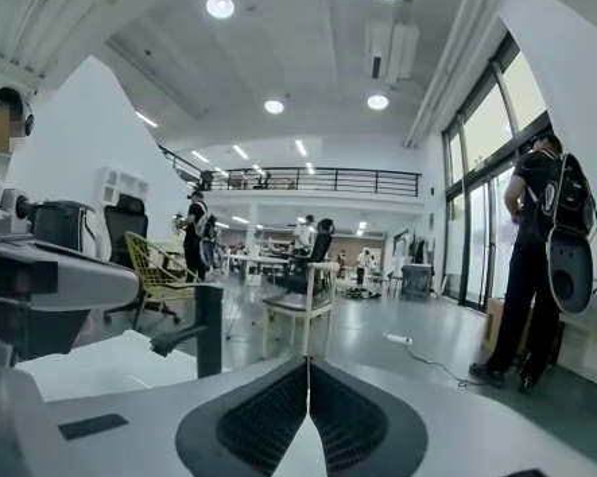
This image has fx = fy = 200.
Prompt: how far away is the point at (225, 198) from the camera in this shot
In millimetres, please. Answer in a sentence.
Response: Measured from the camera, the point at (225, 198) is 6480mm away.

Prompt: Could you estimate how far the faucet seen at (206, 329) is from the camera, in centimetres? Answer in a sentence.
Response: Relative to the camera, the faucet seen at (206, 329) sits at a depth of 27.1cm.

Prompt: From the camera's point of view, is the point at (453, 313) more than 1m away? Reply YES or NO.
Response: YES

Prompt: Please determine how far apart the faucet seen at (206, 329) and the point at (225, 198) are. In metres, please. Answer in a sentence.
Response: In the real scene, the faucet seen at (206, 329) and the point at (225, 198) are separated by 6.753m, point to point.

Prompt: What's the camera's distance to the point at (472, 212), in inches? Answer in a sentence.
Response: The distance between the lens and the point at (472, 212) is 126.7in.

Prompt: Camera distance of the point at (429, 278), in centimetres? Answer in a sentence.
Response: Looking through the camera, the point at (429, 278) is about 382.6cm away.

